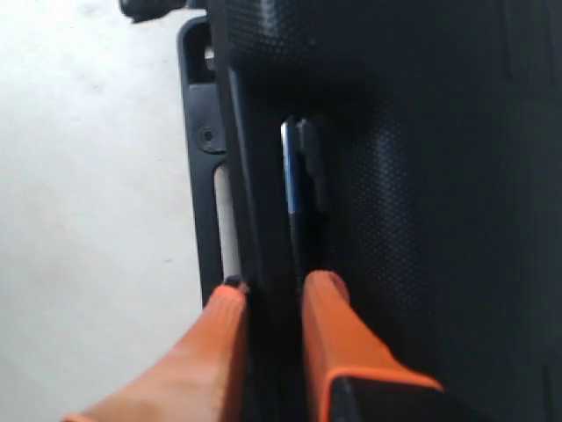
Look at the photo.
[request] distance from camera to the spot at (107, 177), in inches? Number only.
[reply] 11.5
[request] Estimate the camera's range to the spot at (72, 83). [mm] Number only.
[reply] 292
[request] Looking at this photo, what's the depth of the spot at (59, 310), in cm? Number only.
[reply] 29.5
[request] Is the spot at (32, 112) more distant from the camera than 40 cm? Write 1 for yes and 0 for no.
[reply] 0
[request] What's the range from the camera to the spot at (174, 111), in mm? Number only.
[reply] 288
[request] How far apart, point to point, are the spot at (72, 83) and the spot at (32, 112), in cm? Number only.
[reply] 3.4
